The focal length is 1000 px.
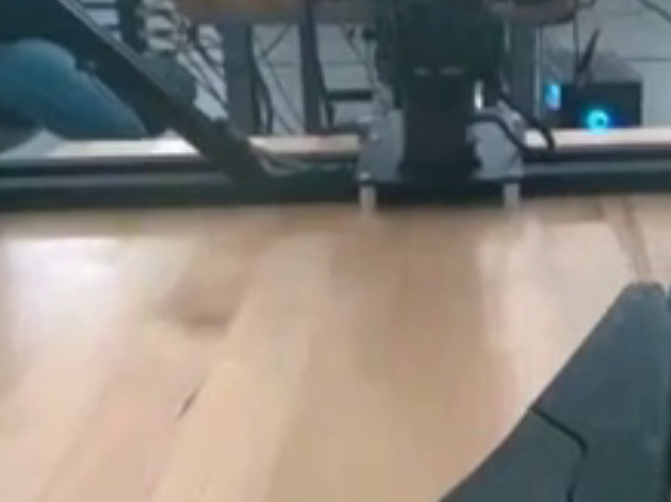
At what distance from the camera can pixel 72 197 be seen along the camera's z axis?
0.792 meters

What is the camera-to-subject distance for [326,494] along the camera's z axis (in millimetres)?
435

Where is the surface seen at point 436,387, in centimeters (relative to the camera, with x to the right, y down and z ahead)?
(5.2, 6.7, 50.4)

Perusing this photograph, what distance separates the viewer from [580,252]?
64.1 centimetres

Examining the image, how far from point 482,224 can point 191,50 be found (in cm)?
163.0

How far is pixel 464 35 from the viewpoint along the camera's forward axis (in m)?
0.705

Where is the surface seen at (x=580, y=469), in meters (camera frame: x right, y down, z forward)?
(0.016, 0.014, 0.065)

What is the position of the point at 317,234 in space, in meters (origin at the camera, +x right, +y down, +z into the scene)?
(-0.009, -0.012, 0.706)

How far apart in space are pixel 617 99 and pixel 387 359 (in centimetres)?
214.0

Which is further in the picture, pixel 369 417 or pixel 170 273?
pixel 170 273

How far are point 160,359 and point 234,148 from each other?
24.7 cm

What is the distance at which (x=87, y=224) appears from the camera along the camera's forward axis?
0.758 m

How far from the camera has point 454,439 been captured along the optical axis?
45.9 cm

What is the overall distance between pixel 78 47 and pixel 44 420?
33.2cm

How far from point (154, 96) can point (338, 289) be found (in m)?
0.233

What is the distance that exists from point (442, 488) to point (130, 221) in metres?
0.398

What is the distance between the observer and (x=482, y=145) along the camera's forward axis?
29.71 inches

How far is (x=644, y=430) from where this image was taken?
6.9cm

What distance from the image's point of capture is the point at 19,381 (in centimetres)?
55.1

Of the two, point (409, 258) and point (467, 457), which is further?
point (409, 258)
